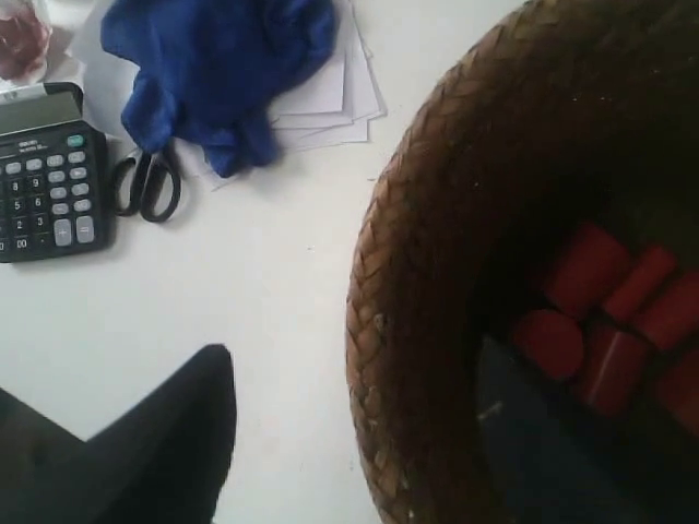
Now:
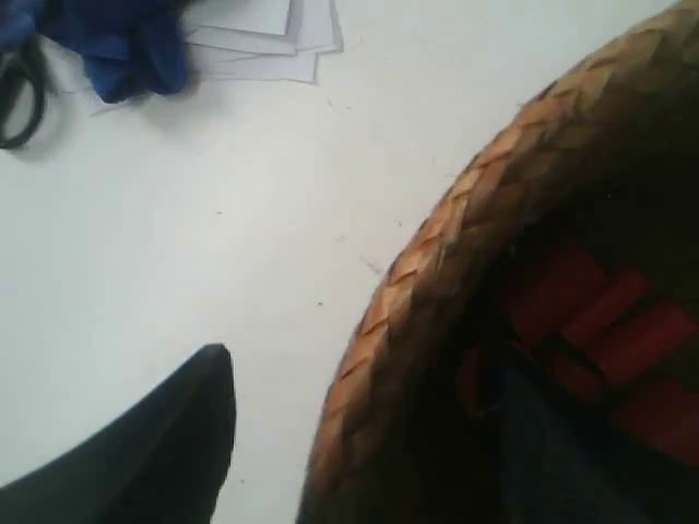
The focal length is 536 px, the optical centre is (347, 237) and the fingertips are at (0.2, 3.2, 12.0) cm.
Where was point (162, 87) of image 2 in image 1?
[258, 161]
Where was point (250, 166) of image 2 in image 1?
[328, 210]
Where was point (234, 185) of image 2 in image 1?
[317, 226]
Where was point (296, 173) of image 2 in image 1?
[362, 210]
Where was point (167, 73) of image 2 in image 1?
[261, 151]
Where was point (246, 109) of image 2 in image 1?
[321, 169]
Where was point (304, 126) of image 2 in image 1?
[364, 174]
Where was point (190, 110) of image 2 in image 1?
[282, 176]
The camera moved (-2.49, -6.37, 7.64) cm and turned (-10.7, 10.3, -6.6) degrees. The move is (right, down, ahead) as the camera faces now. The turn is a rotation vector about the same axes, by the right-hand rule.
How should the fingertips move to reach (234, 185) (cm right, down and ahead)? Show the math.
In image 1: (317, 226)
Lens distortion: small
Corrected for the turn = (317, 226) rotated by (10.7, -10.3, 6.6) degrees = (224, 113)
Disparity in y = 113 - 185 = -72 px
Pixels from centre = 113 - 237 = -124 px
Depth = (focal length * move down - pixels from centre * move ahead) / disparity = (536 * (-6.37) - (-124) * 7.64) / (-72) = (-3414.32 - (-947.36)) / (-72) = -2466.96 / (-72) = 34.3 cm
Right of the camera = (x - centre x) * depth / focal length = (234 - 347) * 34.3 / 536 = -7.2 cm
Down from the camera = (y - centre y) * depth / focal length = (185 - 237) * 34.3 / 536 = -3.3 cm
From the fingertips = (right, down, depth) - fingertips = (-7.2, -3.3, 34.3) - (0.2, 3.2, 12.0) = (-7.4, -6.5, 22.3) cm
If I closed now, would that point be between the fingertips? no
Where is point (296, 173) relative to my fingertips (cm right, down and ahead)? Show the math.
In image 1: (362, 210)
Lens distortion: small
Corrected for the turn = (362, 210) rotated by (10.7, -10.3, 6.6) degrees = (273, 103)
Disparity in y = 103 - 173 = -70 px
Pixels from centre = 103 - 237 = -134 px
Depth = (focal length * move down - pixels from centre * move ahead) / disparity = (536 * (-6.37) - (-134) * 7.64) / (-70) = (-3414.32 - (-1023.76)) / (-70) = -2390.56 / (-70) = 34.2 cm
Right of the camera = (x - centre x) * depth / focal length = (296 - 347) * 34.2 / 536 = -3.3 cm
Down from the camera = (y - centre y) * depth / focal length = (173 - 237) * 34.2 / 536 = -4.1 cm
From the fingertips = (right, down, depth) - fingertips = (-3.3, -4.1, 34.2) - (0.2, 3.2, 12.0) = (-3.5, -7.3, 22.2) cm
If I closed now, would that point be between the fingertips? no
